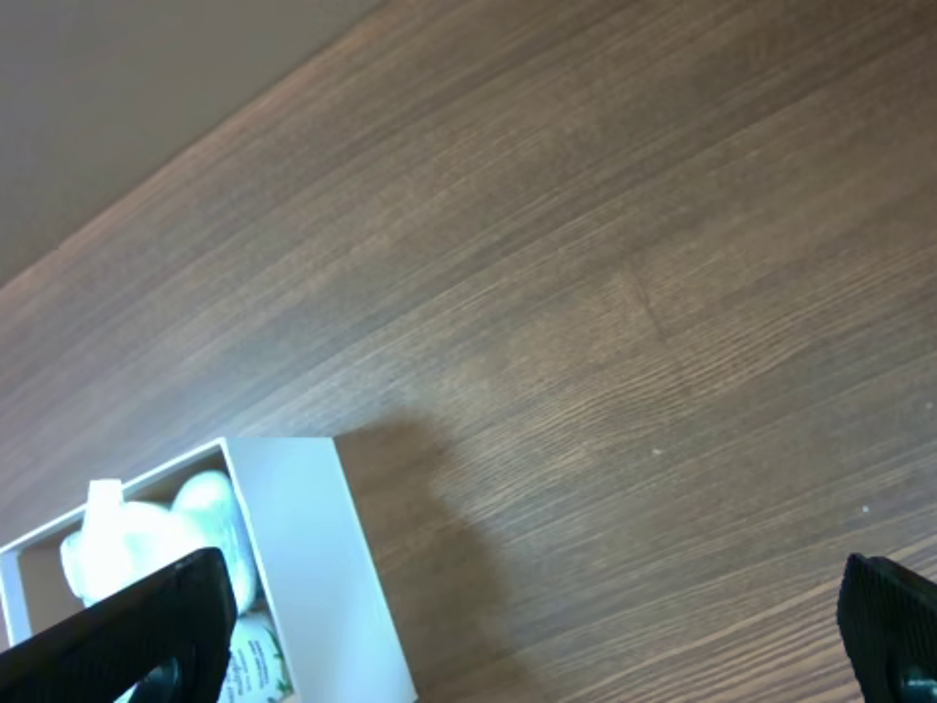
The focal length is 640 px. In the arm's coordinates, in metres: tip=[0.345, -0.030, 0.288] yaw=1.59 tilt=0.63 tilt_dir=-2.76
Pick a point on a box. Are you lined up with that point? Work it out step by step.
Box: at (321, 584)
Going straight down, the gripper lands at: (677, 482)
Error right in the image ~ -0.205 m
Error up in the image ~ -0.062 m
Image right, in the arm's axes = (cos(yaw), sin(yaw)) = (cos(1.59), sin(1.59)) = (-0.019, 1.000)
Image up, in the arm's axes = (-sin(yaw), cos(yaw)) = (-1.000, -0.019)
Move = error right * image right + error up * image up = -0.205 * (-0.019, 1.000) + (-0.062) * (-1.000, -0.019) = (0.066, -0.204) m
Goal = tip + move = (0.345, -0.030) + (0.066, -0.204) = (0.411, -0.234) m
Distance to move = sqrt(0.066**2 + (-0.204)**2) = 0.214 m
Lined up (within 0.02 m)? 0.214 >= 0.02, so no
